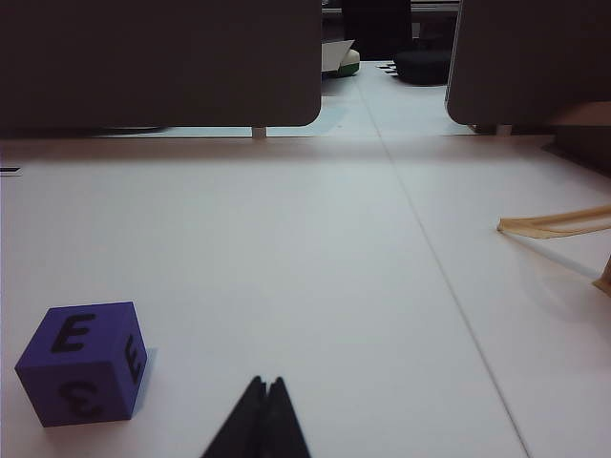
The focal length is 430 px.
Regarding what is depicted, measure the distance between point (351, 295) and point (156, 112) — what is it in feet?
1.614

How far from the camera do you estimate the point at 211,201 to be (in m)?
0.526

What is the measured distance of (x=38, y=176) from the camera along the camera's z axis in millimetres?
586

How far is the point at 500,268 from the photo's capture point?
40.9 centimetres

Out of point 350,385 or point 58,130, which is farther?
point 58,130

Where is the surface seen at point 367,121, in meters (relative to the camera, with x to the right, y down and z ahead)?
(0.105, -0.199, 0.816)

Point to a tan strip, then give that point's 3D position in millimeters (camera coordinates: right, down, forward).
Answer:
[553,225], at (261, -2, 471)

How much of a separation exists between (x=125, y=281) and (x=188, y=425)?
0.169 metres

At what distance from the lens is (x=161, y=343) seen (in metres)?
0.322

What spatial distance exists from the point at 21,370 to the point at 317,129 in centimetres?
62.4

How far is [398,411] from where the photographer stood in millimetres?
273

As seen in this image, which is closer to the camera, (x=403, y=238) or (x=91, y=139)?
(x=403, y=238)

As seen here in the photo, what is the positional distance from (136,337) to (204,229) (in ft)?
0.633

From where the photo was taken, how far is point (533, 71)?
2.202 feet

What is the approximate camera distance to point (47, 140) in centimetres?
71.3

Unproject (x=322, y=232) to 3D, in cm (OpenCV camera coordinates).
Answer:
(1.2, 0.5, 46.3)

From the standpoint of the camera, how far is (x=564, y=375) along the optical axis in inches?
11.73
